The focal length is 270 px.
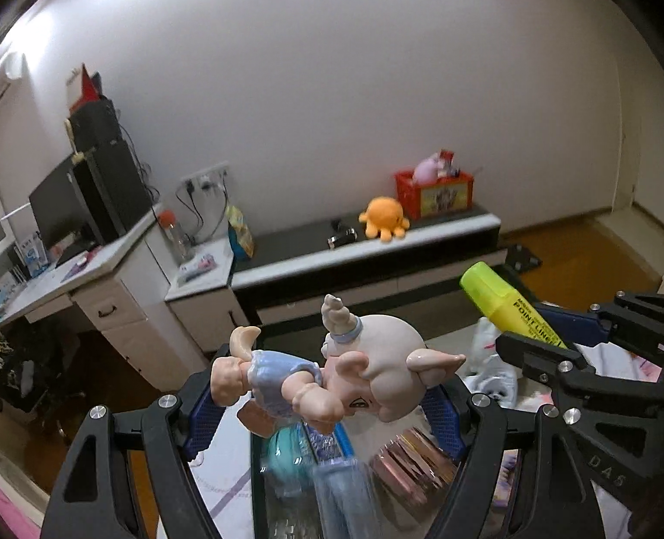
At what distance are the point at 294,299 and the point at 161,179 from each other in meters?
0.821

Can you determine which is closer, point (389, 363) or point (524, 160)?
point (389, 363)

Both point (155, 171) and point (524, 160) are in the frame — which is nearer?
point (155, 171)

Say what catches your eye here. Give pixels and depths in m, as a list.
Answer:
- low TV cabinet (371, 247): 0.961 m
- pig figurine (328, 372): 0.074 m
- white wall (350, 100): 0.952 m

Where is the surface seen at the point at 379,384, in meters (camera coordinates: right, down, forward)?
(0.013, 0.031, 0.068)

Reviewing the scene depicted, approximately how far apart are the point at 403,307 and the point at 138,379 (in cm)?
149.3

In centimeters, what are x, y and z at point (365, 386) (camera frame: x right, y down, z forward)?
(1.0, 3.3, 6.9)

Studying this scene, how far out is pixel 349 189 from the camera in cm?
117.8

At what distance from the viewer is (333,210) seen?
1.224 m

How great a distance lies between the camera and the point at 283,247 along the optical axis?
3.559ft

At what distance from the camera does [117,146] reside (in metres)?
0.721

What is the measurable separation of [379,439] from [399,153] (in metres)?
1.180

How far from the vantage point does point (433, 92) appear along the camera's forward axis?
964 millimetres

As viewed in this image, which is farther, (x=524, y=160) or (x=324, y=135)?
(x=524, y=160)

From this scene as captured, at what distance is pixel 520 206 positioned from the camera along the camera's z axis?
138.5 centimetres

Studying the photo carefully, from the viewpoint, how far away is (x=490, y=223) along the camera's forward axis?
3.176 feet

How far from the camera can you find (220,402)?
0.074m

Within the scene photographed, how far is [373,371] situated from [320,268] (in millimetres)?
875
